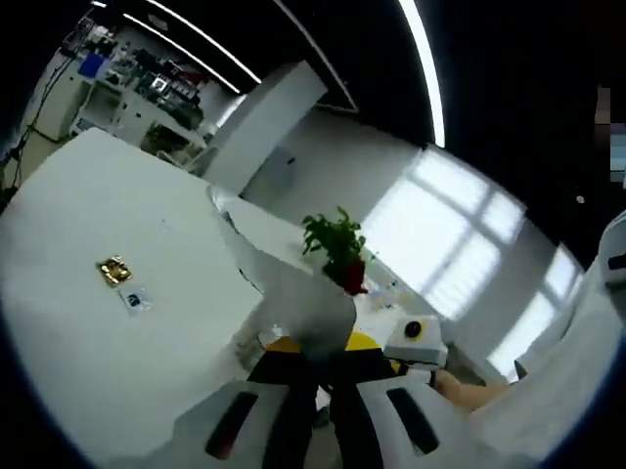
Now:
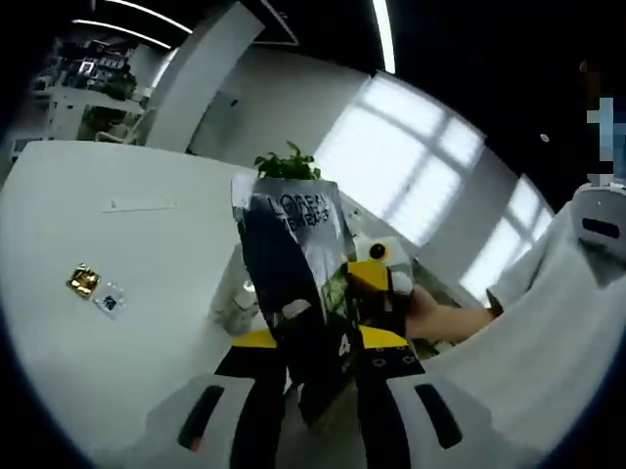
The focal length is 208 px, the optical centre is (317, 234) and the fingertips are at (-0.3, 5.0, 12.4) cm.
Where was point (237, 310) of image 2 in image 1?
[257, 348]
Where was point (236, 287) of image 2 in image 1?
[262, 326]
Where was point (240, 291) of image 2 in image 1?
[266, 331]
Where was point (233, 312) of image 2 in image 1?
[253, 349]
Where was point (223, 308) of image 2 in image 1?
[245, 342]
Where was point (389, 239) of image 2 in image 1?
[426, 318]
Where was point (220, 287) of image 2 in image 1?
[247, 323]
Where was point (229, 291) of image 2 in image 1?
[255, 329]
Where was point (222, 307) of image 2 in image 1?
[245, 341]
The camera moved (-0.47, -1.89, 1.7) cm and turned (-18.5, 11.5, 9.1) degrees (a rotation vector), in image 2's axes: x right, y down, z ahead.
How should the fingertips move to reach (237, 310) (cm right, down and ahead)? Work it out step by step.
Match in image 1: (257, 348)
Lens distortion: too large to triangulate
Depth: about 30.7 cm
Right of the camera: about -13.2 cm
Down from the camera: about 12.5 cm
From the fingertips = (right, down, depth) - fingertips = (-13.2, 12.5, 30.7) - (-0.3, 5.0, 12.4) = (-12.9, 7.5, 18.3) cm
If I closed now, would that point be between the fingertips? no
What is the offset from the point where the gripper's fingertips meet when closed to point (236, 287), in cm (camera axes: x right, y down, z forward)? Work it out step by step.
Match in image 1: (262, 326)
Lens distortion: too large to triangulate
Depth: about 31.1 cm
Right of the camera: about -13.2 cm
Down from the camera: about 8.7 cm
From the fingertips = (right, down, depth) - fingertips = (-13.2, 8.7, 31.1) - (-0.3, 5.0, 12.4) = (-12.9, 3.7, 18.7) cm
If I closed now, would that point be between the fingertips? no
